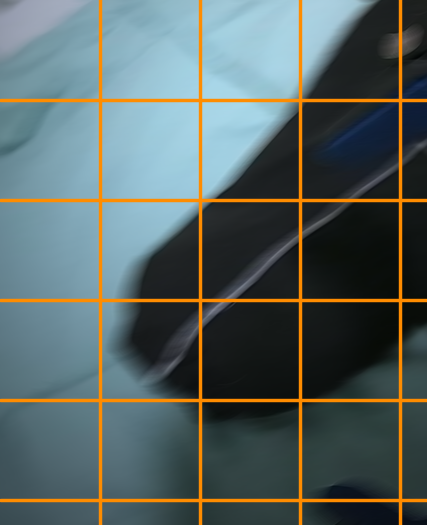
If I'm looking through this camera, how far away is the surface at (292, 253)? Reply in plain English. The distance between the camera and the surface at (292, 253) comes out to 146 mm.
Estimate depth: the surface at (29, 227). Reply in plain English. The depth of the surface at (29, 227) is 282 mm.
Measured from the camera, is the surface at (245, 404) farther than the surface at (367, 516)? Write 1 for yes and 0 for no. 1
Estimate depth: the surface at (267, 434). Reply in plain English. The distance from the camera to the surface at (267, 434) is 141 mm.
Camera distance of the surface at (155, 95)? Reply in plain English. In camera coordinates, the surface at (155, 95) has a depth of 320 mm.
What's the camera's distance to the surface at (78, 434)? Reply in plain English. The photo places the surface at (78, 434) at a depth of 169 mm.
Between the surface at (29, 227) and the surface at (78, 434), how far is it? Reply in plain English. The surface at (78, 434) and the surface at (29, 227) sit about 179 mm from each other.
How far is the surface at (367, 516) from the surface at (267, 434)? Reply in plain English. The direct distance between the surface at (367, 516) and the surface at (267, 434) works out to 69 mm.
